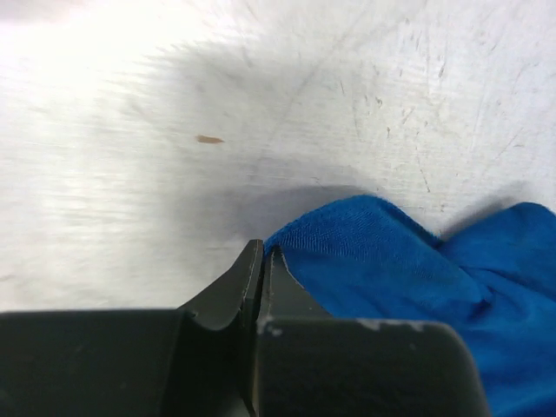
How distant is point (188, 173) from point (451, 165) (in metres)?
0.152

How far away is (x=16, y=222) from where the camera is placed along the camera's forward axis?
0.161 meters

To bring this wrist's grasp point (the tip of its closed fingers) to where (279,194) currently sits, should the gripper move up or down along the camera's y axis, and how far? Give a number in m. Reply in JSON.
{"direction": "up", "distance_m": 0.027}

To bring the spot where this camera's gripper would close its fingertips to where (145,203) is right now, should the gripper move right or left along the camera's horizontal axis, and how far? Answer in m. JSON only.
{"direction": "left", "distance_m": 0.061}

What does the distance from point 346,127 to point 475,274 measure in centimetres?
13.2

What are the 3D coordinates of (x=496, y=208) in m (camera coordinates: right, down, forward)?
(0.144, -0.002, 0.221)

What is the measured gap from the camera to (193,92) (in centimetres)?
15.9

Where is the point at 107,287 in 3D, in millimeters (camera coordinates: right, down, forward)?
(-91, 40, 182)

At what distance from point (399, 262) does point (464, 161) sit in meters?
0.073

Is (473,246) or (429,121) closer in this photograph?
(429,121)

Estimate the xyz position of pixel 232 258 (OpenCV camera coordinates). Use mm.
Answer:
(-25, 26, 192)

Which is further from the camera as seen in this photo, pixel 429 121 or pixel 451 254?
pixel 451 254

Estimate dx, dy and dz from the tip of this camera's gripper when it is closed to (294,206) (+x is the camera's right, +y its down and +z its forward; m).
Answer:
(0.015, -0.020, 0.040)

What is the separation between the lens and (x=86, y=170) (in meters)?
0.160

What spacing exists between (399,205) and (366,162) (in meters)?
0.036

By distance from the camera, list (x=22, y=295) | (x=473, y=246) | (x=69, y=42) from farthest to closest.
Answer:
(x=473, y=246), (x=22, y=295), (x=69, y=42)

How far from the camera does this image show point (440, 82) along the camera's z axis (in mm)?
183

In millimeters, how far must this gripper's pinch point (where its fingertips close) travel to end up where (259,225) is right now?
41

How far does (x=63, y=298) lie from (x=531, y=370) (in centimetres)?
32.1

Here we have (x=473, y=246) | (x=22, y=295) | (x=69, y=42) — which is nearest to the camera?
(x=69, y=42)

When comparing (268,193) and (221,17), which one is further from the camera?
(268,193)

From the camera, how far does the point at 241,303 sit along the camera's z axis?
82mm

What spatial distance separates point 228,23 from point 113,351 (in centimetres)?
15.6

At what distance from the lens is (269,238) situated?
18.6 cm

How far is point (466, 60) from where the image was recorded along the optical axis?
0.597ft

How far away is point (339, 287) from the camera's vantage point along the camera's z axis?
202mm

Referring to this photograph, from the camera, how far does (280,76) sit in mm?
165
